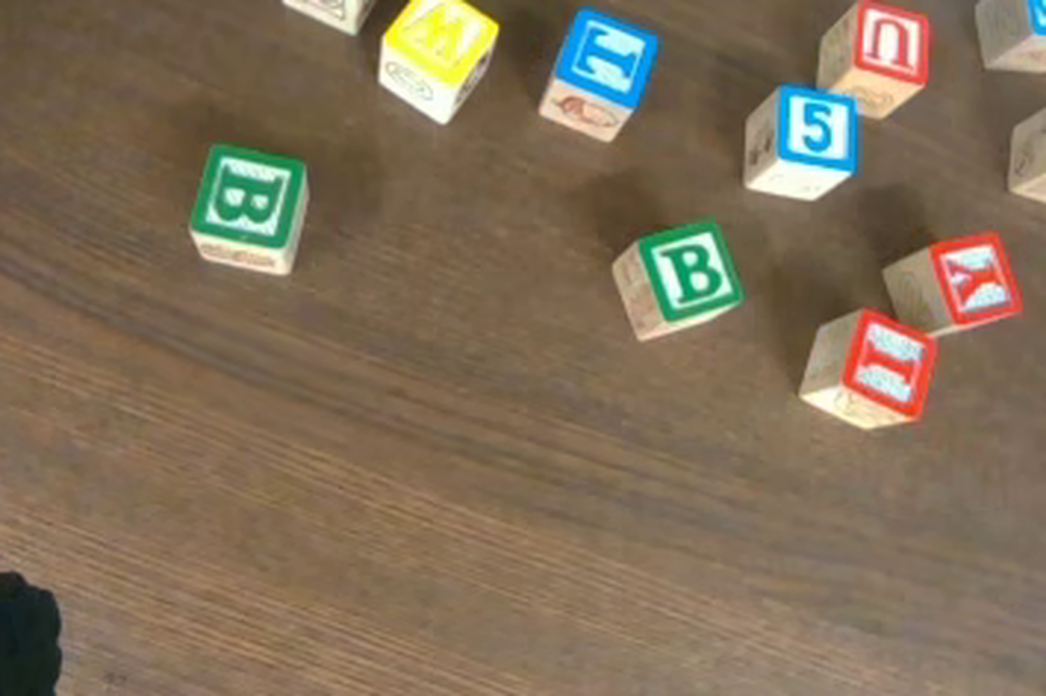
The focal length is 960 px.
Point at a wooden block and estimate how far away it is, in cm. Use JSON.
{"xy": [254, 190], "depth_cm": 30.1}
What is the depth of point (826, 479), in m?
0.344
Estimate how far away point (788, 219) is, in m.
0.367
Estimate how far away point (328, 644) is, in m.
0.300
